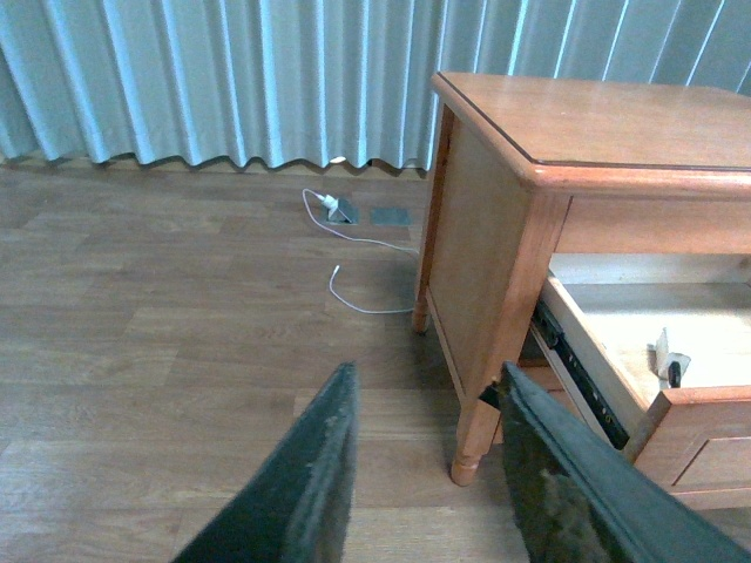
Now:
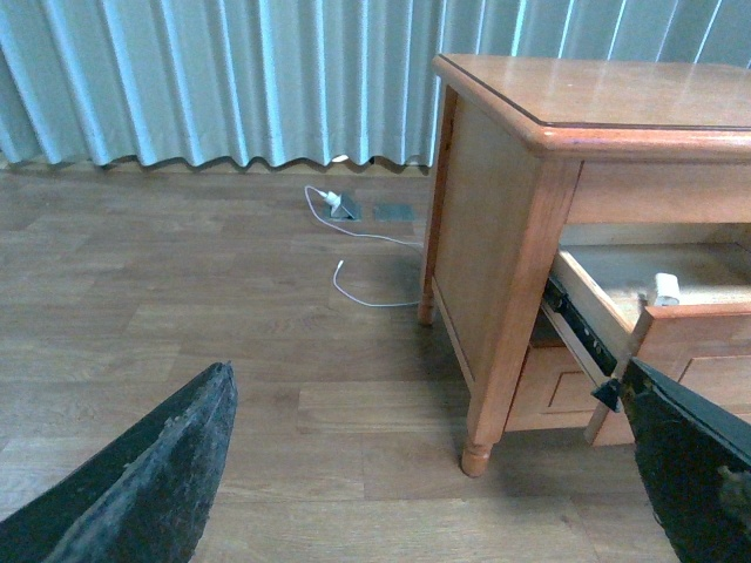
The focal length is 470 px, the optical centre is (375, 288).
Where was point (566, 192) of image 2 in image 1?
[555, 224]
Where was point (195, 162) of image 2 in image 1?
[193, 161]
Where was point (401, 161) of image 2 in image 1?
[399, 164]
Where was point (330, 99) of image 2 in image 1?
[329, 101]
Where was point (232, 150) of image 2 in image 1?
[231, 150]
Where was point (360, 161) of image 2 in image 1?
[358, 163]
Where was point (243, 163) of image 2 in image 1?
[241, 163]
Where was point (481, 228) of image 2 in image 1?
[474, 248]
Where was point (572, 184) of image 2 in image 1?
[561, 216]
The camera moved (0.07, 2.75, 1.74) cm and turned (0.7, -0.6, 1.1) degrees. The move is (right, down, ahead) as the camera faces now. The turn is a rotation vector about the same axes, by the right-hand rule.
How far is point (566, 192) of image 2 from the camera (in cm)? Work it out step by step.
Match in image 1: (555, 224)
Lens distortion: small
Without the rotation = (555, 224) rotated by (-0.7, 0.6, -1.1) degrees = (559, 226)
Parallax in y = 226 - 192 = 34 px
Pixels from centre = 226 - 288 = -62 px
Depth = (focal length * move down - pixels from centre * move ahead) / parallax = (470 * 2.75 - (-62) * 1.74) / 34 = (1292.5 - (-107.88)) / 34 = 1400.38 / 34 = 41.2 cm
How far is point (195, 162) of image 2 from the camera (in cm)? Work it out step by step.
Match in image 1: (193, 161)
Lens distortion: small
Without the rotation = (193, 161) rotated by (-0.7, 0.6, -1.1) degrees = (197, 171)
Parallax in y = 171 - 162 = 9 px, too small to triangulate
Estimated depth ≈ 168.7 cm
